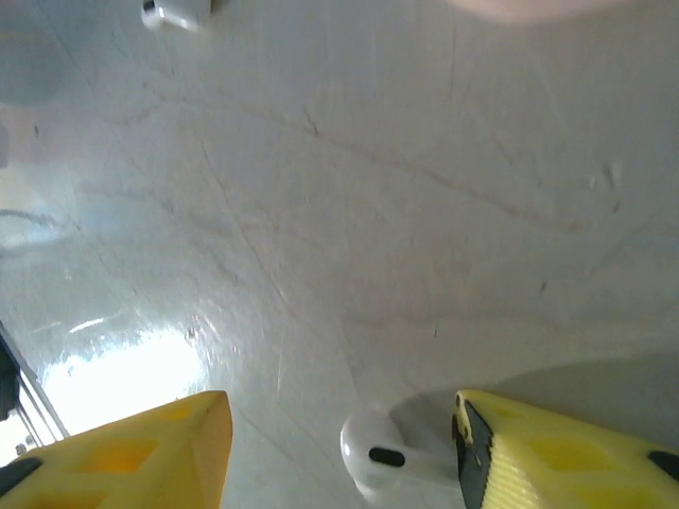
What's the left-right, up-down, front-back correction to get the jaws on the earbud at column 376, row 455 (mm)? Answer: 9 mm to the right, 21 mm down and 6 mm forward.
